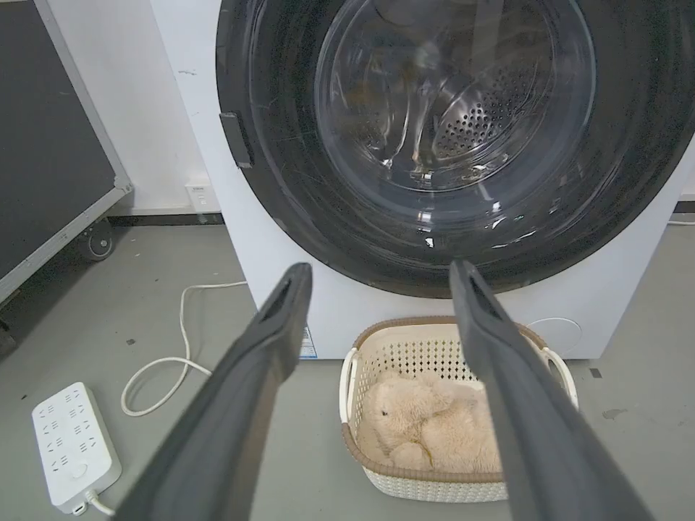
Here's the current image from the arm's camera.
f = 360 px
The distance separating the black wheeled case located at x=9, y=145 and the washing machine located at x=270, y=245 is roughly 73.7 centimeters.
Depth-wise, of the black wheeled case located at x=9, y=145 and the cream perforated basket located at x=436, y=489, the nearer is the cream perforated basket.
The depth of the washing machine located at x=270, y=245 is 53.0 centimeters.
Between the white power strip located at x=72, y=446 and the point at x=195, y=273, the lens is nearest to the white power strip located at x=72, y=446.
The camera sees the point at x=690, y=154 at a depth of 35.6 centimeters.
The scene depth at the point at x=193, y=333 is 84.9 centimeters.
Between the point at x=102, y=291 and the point at x=378, y=378, the greater distance from the camera belongs to the point at x=102, y=291.
Depth-wise, of the point at x=40, y=377 and the point at x=659, y=203, the nearer is the point at x=659, y=203.
